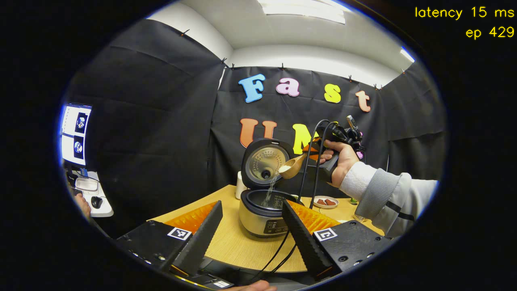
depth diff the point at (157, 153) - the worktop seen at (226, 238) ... 13.6 inches
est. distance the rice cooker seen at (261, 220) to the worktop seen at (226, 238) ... 6.1 inches
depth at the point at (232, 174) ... 41.2 inches
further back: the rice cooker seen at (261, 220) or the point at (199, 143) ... The point at (199, 143)
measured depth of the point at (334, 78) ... 40.5 inches
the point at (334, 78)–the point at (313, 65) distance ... 13.8 inches
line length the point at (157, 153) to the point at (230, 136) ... 24.1 inches
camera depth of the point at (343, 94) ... 39.2 inches
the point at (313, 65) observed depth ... 46.3 inches
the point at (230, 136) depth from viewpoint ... 42.4 inches
